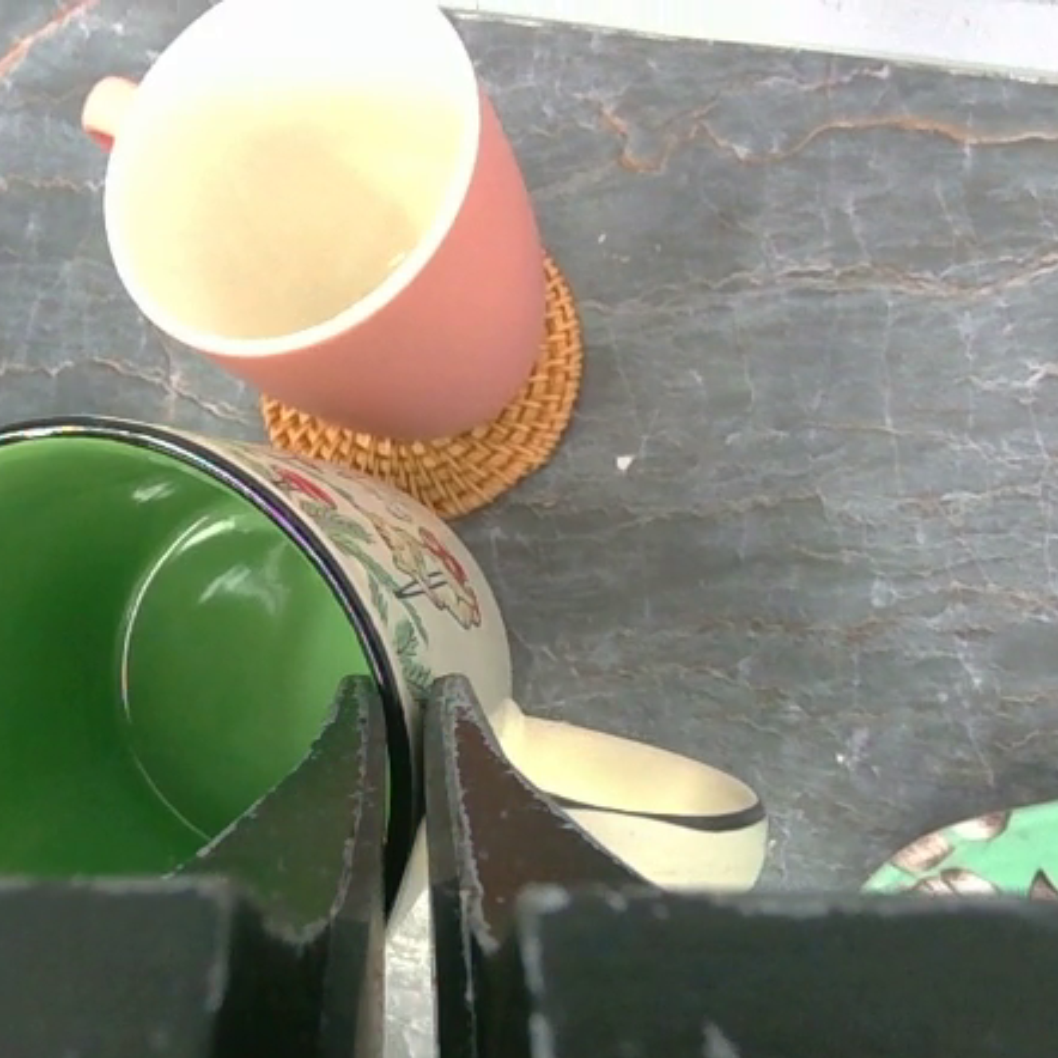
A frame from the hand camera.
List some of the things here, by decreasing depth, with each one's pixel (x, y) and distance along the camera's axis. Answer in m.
woven wicker coaster: [458, 475], 0.294 m
pink mug: [326, 202], 0.263 m

